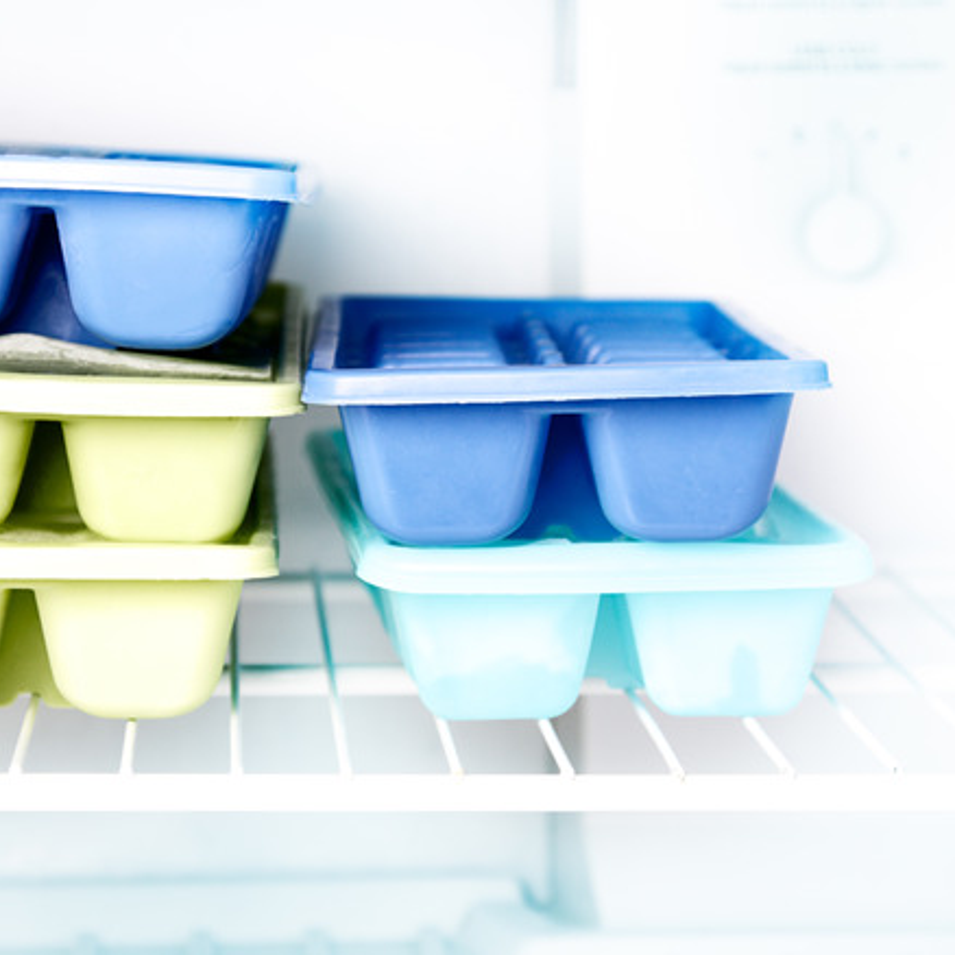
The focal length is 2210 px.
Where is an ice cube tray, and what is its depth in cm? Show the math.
Pixel: (602, 607)
Edge pixels: (358, 576), (825, 615)
Size in the image = sqrt((825 - 358)^2 + (615 - 576)^2) = 469 px
Actual size: about 10.5 cm
Distance from the camera = focal length * actual size / size in the image = 2210 * 10.5 / 469 = 49.5 cm
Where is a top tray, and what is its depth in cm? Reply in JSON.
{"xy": [49, 238], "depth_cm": 50.4}
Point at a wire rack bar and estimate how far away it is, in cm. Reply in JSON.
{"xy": [371, 786], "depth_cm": 46.9}
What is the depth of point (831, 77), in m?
0.588
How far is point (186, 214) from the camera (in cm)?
47.4
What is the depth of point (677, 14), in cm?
58.3
